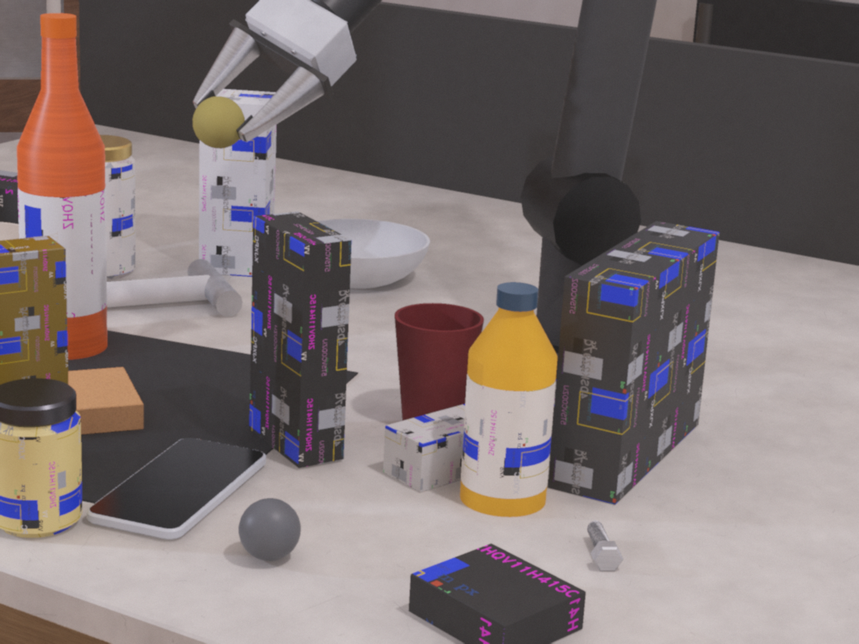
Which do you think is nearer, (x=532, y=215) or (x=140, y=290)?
(x=532, y=215)

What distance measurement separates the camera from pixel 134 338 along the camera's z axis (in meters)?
1.555

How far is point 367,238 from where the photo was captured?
1823 mm

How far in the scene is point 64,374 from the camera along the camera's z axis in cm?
124.2

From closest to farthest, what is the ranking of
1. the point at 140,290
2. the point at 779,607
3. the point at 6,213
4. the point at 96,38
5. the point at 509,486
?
the point at 779,607 < the point at 509,486 < the point at 140,290 < the point at 6,213 < the point at 96,38

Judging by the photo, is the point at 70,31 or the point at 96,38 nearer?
the point at 70,31

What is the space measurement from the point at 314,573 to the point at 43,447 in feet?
0.669

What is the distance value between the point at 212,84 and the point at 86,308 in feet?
0.812

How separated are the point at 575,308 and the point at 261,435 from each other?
28.6 cm

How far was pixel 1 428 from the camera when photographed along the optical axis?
113.5 centimetres

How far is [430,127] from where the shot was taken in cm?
214.6

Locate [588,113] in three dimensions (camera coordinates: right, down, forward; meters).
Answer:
(0.137, -0.179, 1.428)

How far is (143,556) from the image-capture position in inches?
44.99

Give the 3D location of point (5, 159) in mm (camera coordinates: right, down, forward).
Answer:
(-559, -215, 2194)

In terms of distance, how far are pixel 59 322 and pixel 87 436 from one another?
0.452 ft

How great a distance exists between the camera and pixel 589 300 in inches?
48.21

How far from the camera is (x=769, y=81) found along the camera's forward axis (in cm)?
191.1
